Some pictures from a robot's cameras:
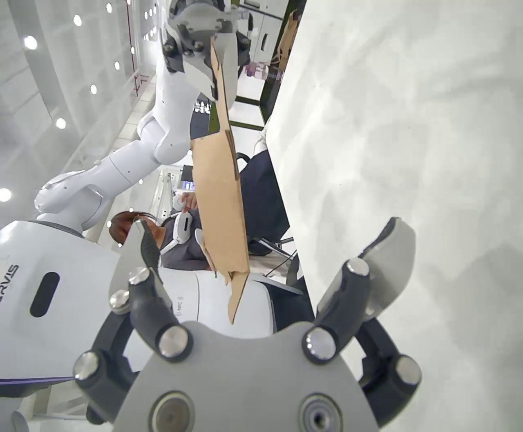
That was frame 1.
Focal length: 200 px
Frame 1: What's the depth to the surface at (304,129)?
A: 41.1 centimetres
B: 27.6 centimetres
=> A
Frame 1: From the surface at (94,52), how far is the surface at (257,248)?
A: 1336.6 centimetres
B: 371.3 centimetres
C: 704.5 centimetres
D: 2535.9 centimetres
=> C
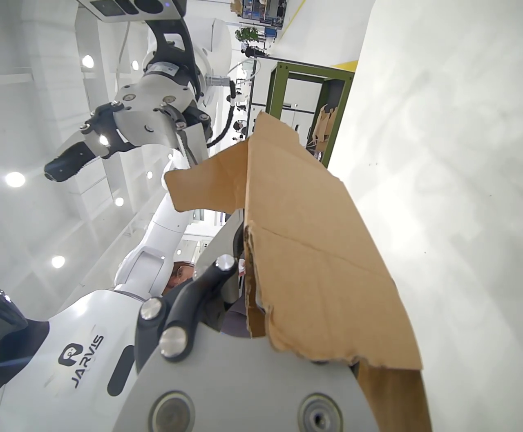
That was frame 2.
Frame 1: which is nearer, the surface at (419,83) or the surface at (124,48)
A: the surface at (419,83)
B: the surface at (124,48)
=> A
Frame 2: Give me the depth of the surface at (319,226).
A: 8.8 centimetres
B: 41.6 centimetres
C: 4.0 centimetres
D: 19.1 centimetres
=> A
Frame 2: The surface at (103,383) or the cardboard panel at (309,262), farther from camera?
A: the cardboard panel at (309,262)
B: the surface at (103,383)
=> B
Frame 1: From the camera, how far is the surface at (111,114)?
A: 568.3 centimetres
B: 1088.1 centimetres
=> A
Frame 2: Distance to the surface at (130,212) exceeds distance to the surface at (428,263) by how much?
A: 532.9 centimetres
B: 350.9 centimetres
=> A
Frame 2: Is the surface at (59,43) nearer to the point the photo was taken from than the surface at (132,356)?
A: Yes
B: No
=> B
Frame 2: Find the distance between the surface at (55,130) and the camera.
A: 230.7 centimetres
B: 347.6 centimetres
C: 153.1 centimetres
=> B
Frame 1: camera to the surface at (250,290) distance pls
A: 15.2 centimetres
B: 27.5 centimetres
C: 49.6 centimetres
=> C
